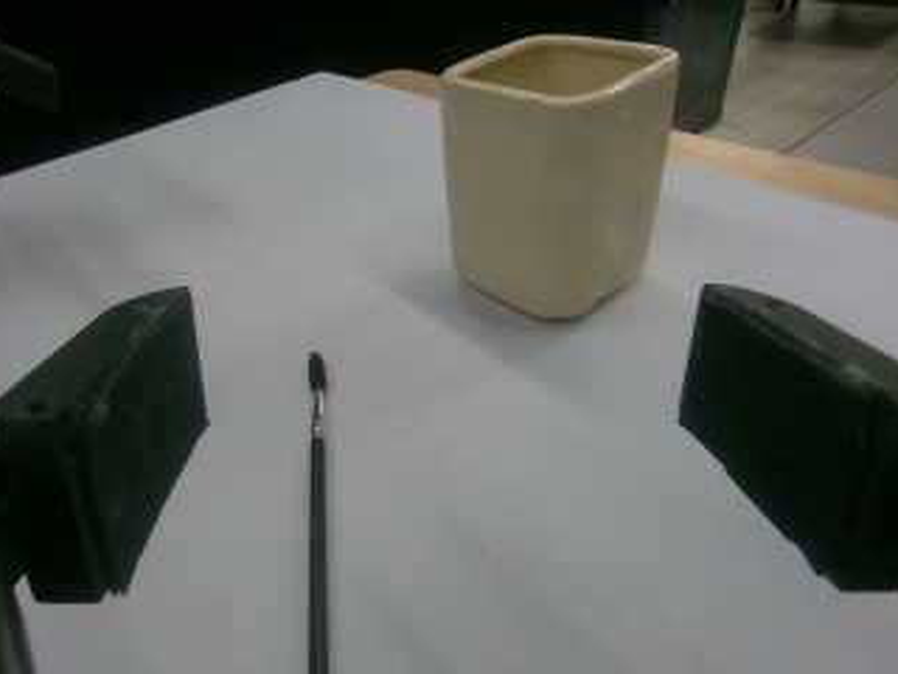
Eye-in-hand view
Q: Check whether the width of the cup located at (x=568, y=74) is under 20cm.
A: yes
